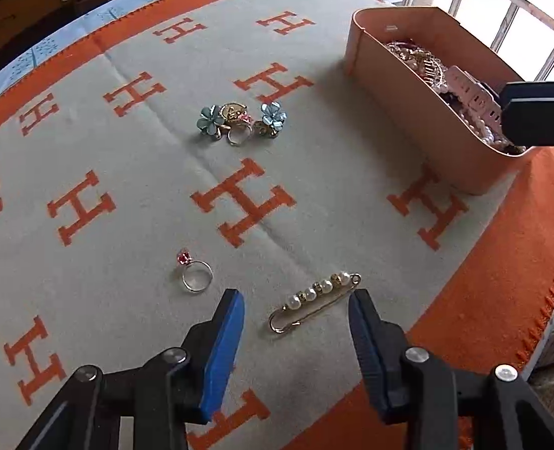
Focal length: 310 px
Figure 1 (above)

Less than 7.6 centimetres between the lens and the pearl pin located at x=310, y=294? no
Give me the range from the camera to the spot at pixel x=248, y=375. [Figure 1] 14.1 centimetres or so.
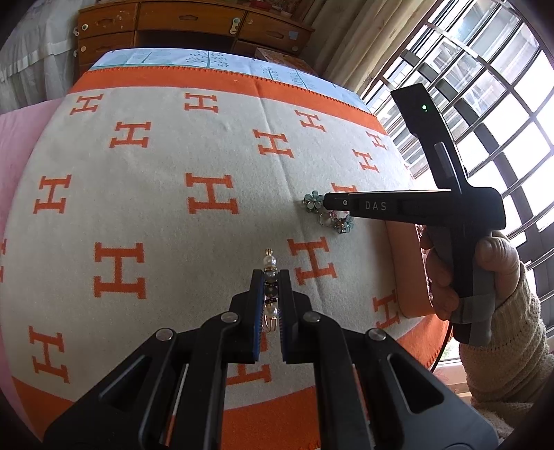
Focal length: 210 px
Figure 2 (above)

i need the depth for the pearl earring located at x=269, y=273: The camera is 12.9 centimetres from the pearl earring located at x=269, y=273.
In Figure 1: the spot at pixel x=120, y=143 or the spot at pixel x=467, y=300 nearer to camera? The spot at pixel x=467, y=300.
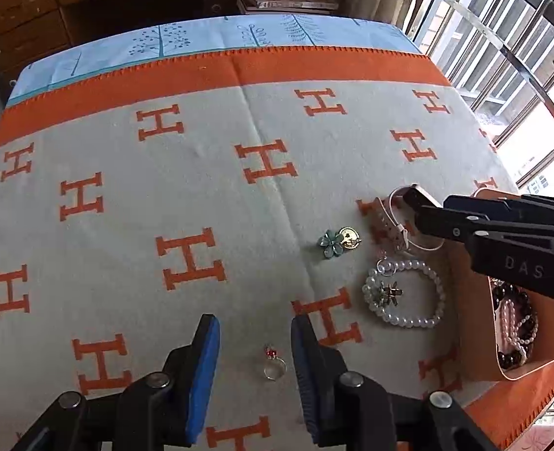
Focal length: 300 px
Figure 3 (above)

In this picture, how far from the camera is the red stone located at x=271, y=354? Somewhere near 20.4 centimetres.
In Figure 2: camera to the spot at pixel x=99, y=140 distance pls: About 16.9 centimetres.
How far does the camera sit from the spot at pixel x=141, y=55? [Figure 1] It's roughly 25.8 centimetres from the lens.
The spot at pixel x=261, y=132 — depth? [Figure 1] Its depth is about 20.5 centimetres.
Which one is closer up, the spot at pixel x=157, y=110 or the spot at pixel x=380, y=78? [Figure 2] Pretty sure it's the spot at pixel x=157, y=110.
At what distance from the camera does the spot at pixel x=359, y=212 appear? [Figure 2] Close to 14.8 centimetres.
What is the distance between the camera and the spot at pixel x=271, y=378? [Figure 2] About 13.7 centimetres.
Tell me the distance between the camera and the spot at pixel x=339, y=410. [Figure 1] Its depth is about 13.2 centimetres.
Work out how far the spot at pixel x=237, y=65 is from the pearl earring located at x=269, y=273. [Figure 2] Best guess: 41.0 centimetres.
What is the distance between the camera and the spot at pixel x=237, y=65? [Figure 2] About 34.6 centimetres.
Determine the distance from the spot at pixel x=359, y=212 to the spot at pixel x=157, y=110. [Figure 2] I get 25.8 centimetres.
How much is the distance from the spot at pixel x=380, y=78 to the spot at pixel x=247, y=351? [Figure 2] Close to 108.4 centimetres.
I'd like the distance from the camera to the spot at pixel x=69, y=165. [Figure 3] 24.5 centimetres, roughly.
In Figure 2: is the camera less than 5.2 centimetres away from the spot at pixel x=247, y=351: no
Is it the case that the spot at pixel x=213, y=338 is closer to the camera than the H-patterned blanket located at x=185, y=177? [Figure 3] yes
